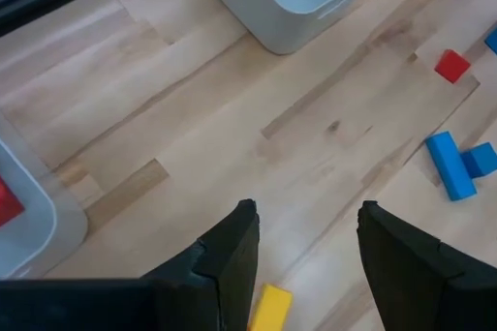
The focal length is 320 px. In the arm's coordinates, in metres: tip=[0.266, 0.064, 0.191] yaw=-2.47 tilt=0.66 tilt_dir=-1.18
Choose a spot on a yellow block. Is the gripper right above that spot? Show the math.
Yellow block: pixel (271, 305)
Spot straight below the gripper: (247, 238)
Error right in the picture ≈ 0.022 m
Error up in the picture ≈ -0.057 m
Picture right, in the arm's axes = (cos(yaw), sin(yaw)) = (cos(-2.47), sin(-2.47)) = (-0.783, -0.622)
Picture up, in the arm's axes = (-sin(yaw), cos(yaw)) = (0.622, -0.783)
Move = error right · picture right + error up · picture up = 0.022 · (-0.783, -0.622) + (-0.057) · (0.622, -0.783) = (-0.053, 0.031) m
Target = tip + move = (0.266, 0.064) + (-0.053, 0.031) = (0.213, 0.095) m
Length of the move = √((-0.053)² + 0.031²) = 0.061 m
Lined up (within 0.02 m)? 0.061 ≥ 0.02, so no
